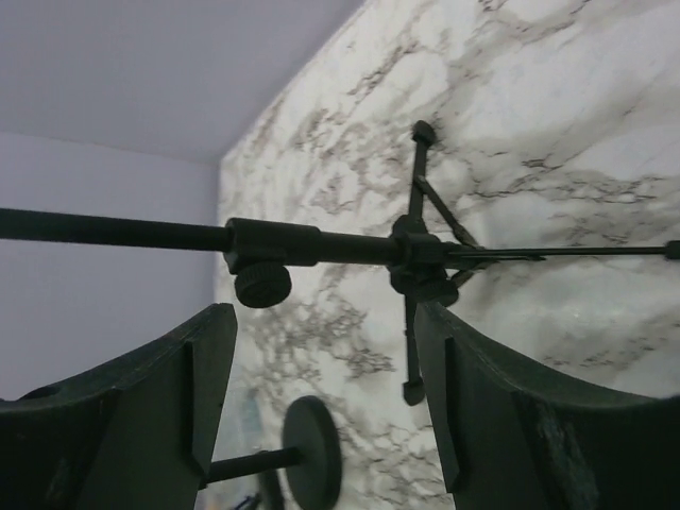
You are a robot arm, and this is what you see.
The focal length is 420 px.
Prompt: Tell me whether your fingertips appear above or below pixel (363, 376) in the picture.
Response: Above

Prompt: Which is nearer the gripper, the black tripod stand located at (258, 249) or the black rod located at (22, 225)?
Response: The black tripod stand

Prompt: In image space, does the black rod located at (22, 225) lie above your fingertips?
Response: Yes

